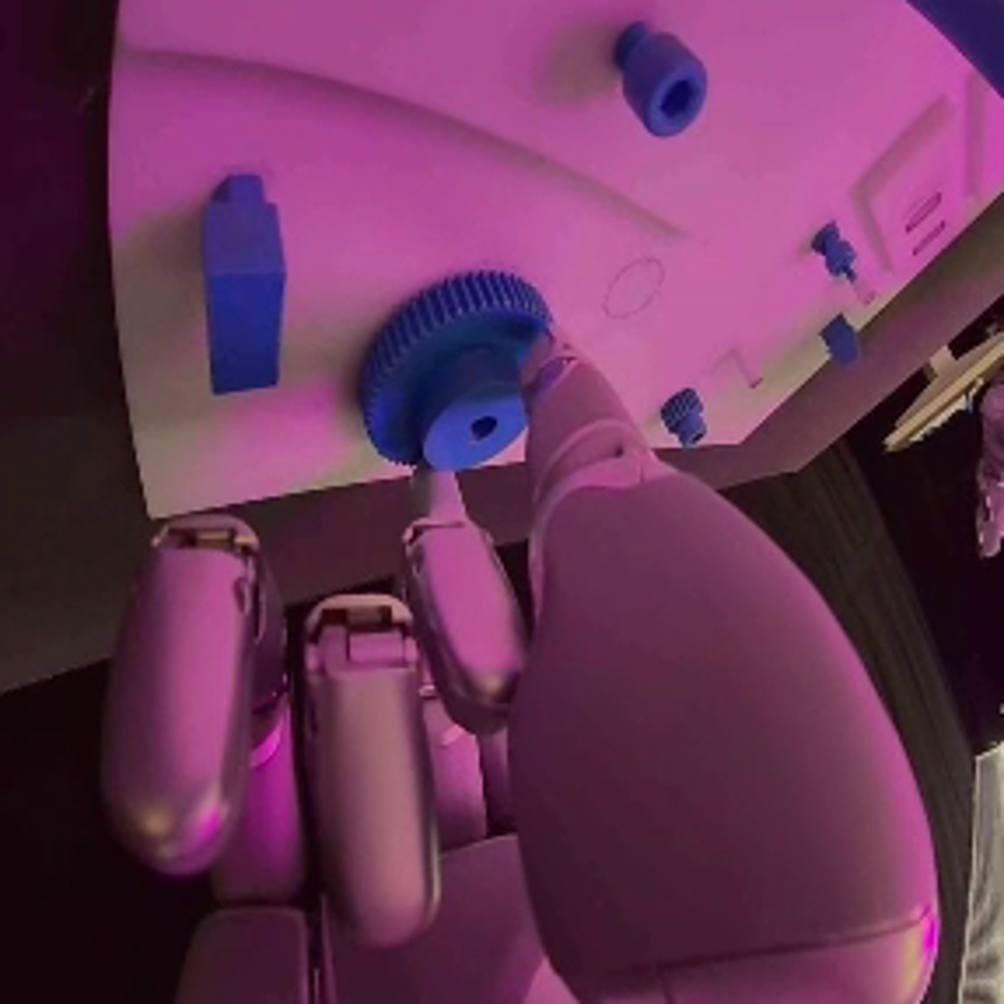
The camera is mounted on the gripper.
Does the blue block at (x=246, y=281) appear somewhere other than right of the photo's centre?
yes
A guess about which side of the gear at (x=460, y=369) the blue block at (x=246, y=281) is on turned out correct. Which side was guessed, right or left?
left
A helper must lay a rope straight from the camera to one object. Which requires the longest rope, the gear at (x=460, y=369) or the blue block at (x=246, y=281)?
the gear
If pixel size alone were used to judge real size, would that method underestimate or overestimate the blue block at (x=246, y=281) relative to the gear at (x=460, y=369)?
overestimate
